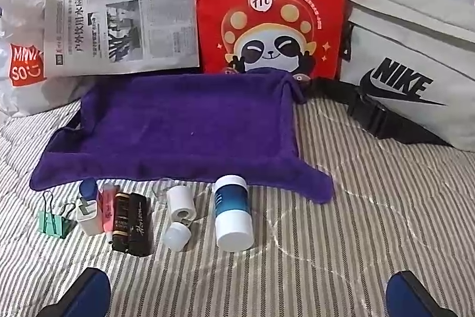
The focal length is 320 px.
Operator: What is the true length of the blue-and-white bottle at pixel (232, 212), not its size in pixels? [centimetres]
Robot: 8
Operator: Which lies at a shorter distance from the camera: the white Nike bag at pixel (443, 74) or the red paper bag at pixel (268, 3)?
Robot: white Nike bag
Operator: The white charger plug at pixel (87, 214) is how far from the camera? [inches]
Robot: 12
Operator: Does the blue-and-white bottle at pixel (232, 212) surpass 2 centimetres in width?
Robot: Yes
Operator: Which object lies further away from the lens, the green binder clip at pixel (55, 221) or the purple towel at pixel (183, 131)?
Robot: purple towel
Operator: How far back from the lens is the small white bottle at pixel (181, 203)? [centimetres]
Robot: 33
